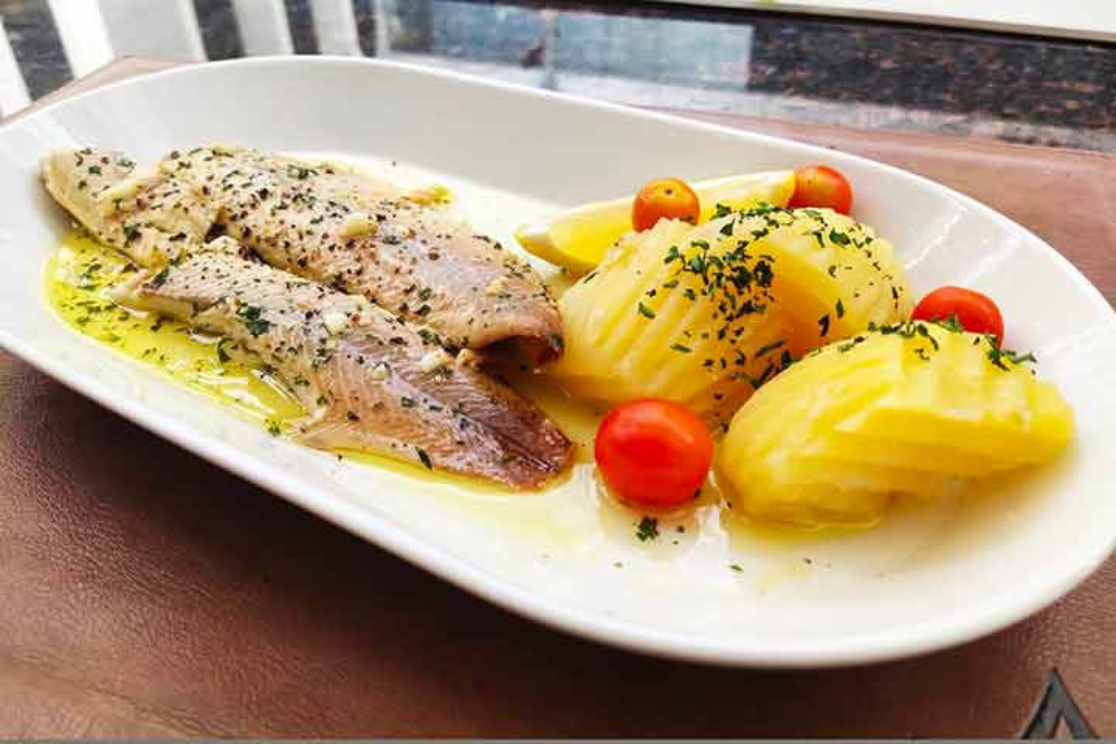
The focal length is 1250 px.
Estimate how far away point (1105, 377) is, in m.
0.256
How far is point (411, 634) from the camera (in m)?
0.237
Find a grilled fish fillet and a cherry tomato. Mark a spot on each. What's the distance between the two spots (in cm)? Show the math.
Grilled fish fillet: at (318, 234), depth ≈ 32.6 cm
Cherry tomato: at (653, 451), depth ≈ 25.5 cm
Offset across the image ≈ 9.7 cm
Depth offset = 32.6 − 25.5 = 7.1 cm
Straight-line distance = √(offset across the image² + depth offset²) = √(9.7² + 7.1²) = 12.0 cm
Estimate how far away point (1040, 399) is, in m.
0.244
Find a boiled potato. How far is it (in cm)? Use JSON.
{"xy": [888, 425], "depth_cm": 23.6}
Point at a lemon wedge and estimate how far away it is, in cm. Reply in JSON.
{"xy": [614, 217], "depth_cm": 33.6}
